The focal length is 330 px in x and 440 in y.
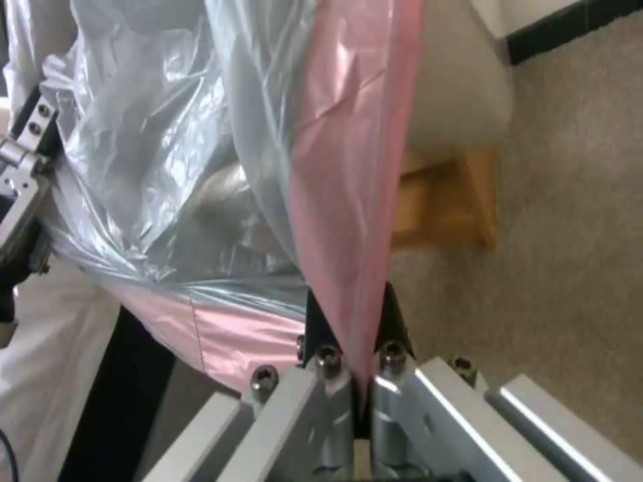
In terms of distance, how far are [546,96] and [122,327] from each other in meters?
0.753

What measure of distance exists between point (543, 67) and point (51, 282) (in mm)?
818

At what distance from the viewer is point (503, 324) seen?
47.1 cm

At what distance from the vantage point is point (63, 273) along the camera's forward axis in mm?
404

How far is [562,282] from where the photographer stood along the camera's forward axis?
0.445 meters

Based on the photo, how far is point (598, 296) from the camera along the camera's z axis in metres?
0.417

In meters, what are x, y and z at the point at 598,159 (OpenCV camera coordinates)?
(0.411, -0.092, 0.479)

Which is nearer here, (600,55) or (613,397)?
(613,397)

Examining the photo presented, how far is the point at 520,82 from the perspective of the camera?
2.011 ft

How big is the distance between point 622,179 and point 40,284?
768 millimetres

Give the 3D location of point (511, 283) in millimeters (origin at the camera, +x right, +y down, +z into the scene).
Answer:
(284, 46, 485)

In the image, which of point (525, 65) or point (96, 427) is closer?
point (96, 427)

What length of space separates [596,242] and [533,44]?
1.071 ft

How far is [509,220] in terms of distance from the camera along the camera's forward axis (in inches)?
20.62

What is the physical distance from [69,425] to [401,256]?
1.782 ft

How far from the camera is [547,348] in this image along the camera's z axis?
0.429 meters

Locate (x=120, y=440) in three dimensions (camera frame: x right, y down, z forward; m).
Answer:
(-0.294, 0.216, 0.467)

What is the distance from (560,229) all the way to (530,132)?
0.156 meters

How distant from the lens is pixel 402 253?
622 mm

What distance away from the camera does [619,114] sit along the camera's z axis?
1.595 feet

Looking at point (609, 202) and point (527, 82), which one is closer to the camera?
point (609, 202)
